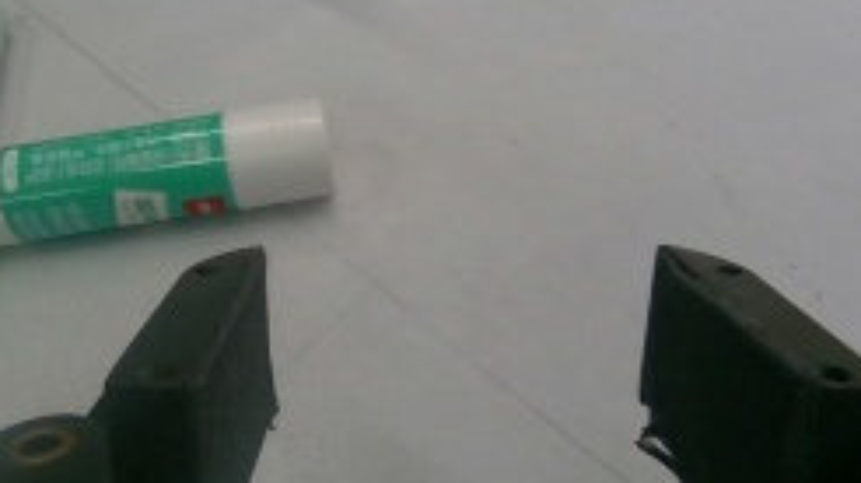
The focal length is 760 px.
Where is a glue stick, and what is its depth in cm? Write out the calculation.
Pixel: (229, 162)
Opposite edges: (127, 126), (141, 223)
Span in the image = √((141 − 127)² + (223 − 126)²) = 98 px
True span ≈ 2.4 cm
Depth = focal length × true span ÷ span in the image = 760 × 2.4 ÷ 98 = 18.6 cm
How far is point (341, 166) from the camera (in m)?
0.214
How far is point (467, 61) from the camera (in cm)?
23.7
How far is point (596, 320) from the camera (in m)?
0.183
